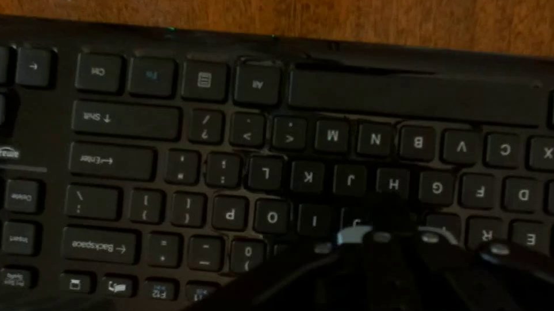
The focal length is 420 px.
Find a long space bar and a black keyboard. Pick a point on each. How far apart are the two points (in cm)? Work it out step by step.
Long space bar: pixel (395, 95), depth ≈ 18.6 cm
Black keyboard: pixel (154, 152), depth ≈ 18.9 cm
Gap across the image ≈ 11.0 cm
Depth gap = 18.9 - 18.6 = 0.3 cm
Total distance = sqrt(gap across the image^2 + depth gap^2) = sqrt(11.0^2 + 0.3^2) = 11.0 cm
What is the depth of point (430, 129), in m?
0.185
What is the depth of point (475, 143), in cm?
18.5
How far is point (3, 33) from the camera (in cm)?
19.1
